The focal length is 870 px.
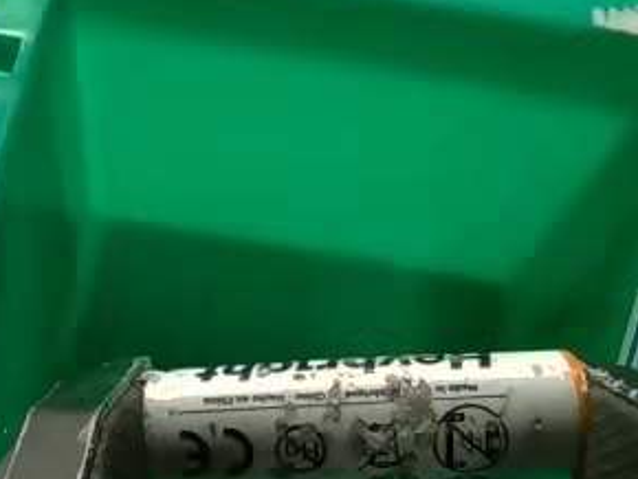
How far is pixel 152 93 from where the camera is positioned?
166 millimetres

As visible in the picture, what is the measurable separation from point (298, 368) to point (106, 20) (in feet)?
0.280

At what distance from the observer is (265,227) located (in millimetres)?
201

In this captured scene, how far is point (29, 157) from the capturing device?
5.25 inches

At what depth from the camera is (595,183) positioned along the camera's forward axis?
17.2 cm

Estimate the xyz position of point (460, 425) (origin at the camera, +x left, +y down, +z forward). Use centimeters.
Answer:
(-1.5, 2.0, 9.3)

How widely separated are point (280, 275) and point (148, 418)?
115 mm

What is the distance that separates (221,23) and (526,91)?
0.180 ft

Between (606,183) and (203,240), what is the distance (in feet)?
0.284

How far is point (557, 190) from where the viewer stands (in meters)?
0.178

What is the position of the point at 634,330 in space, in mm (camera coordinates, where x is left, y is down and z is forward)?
(-52, 15, 150)

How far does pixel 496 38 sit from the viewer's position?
0.504ft

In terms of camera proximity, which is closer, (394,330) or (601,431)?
(601,431)

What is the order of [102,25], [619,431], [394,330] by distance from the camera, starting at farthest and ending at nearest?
[394,330], [102,25], [619,431]

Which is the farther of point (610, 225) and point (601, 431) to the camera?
point (610, 225)

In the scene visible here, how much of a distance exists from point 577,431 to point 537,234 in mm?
100

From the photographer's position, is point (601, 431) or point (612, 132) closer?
point (601, 431)

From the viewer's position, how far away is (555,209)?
182 millimetres

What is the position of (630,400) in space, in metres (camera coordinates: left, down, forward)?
(-0.029, 0.016, 0.086)

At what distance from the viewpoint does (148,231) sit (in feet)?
0.661

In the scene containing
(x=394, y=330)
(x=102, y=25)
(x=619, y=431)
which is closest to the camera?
(x=619, y=431)

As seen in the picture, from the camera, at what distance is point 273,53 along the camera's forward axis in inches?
6.20
